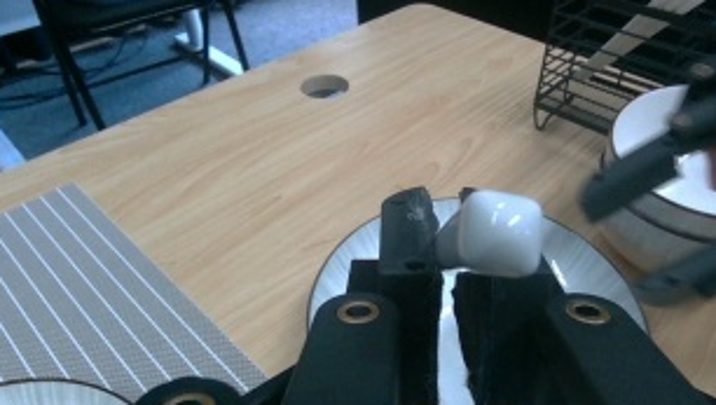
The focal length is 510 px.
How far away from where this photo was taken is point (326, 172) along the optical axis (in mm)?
422

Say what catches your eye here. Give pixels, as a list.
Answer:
- glossy white spoon [494, 230]

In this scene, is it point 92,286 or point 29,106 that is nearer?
point 92,286

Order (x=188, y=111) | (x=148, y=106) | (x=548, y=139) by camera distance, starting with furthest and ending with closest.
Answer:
(x=148, y=106), (x=188, y=111), (x=548, y=139)

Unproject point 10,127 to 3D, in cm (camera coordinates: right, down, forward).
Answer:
(-105.3, -22.6, 162.5)

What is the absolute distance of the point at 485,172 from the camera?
1.361 ft

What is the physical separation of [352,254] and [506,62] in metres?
0.356

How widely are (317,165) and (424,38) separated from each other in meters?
0.269

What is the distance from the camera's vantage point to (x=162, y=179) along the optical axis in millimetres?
424

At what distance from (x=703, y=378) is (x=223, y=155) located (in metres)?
0.382

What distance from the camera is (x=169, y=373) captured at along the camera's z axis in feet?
0.949

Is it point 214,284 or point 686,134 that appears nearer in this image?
point 686,134

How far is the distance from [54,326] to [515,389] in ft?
1.048

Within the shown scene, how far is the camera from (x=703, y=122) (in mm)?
181

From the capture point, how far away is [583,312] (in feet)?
0.238

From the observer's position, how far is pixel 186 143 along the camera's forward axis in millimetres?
459

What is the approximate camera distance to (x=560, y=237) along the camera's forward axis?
0.307 meters

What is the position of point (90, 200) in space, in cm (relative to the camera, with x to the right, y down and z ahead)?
(-20.5, -0.1, 40.6)
